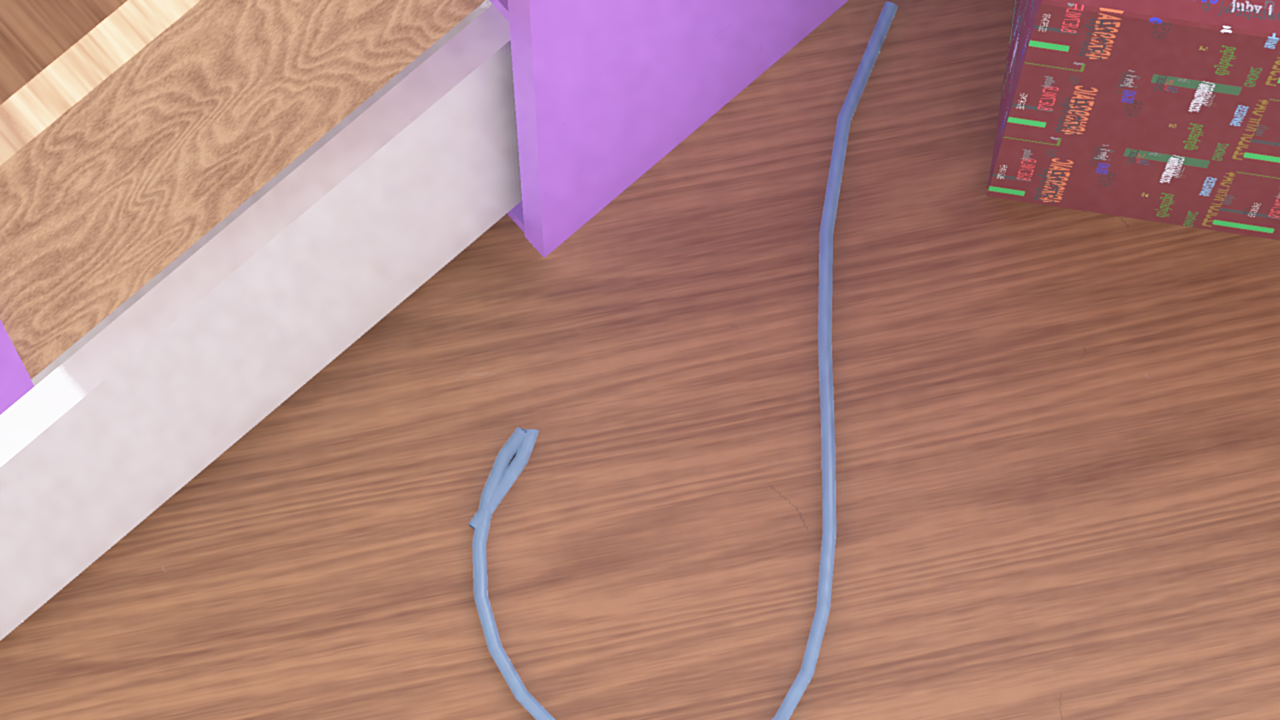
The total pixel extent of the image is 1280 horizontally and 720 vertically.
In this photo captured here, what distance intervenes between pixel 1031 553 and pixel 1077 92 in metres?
0.122

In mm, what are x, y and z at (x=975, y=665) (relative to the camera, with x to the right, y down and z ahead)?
(75, 68, 1105)

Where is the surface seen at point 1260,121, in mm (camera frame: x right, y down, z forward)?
(130, -50, 1040)

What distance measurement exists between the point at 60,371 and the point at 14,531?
58mm

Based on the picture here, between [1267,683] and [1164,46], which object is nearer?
[1164,46]

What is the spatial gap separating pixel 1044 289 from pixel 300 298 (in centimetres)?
18.1

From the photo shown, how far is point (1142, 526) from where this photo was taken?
111.3cm

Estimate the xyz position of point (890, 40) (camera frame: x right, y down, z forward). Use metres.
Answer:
(0.057, -0.073, 1.138)

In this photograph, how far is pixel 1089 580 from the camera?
1.110 m

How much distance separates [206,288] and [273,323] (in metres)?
0.059

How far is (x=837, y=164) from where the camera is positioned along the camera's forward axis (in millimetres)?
1128

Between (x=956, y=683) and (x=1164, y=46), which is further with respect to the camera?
(x=956, y=683)

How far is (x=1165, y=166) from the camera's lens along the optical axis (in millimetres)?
1083

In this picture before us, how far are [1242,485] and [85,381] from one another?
0.914ft

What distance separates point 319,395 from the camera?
3.670ft

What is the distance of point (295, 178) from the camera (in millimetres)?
994

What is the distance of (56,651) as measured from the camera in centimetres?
110.5

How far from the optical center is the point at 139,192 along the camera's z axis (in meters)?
0.897

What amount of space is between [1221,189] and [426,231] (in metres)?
0.175

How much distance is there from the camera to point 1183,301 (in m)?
1.124

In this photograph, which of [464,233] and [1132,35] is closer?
[1132,35]
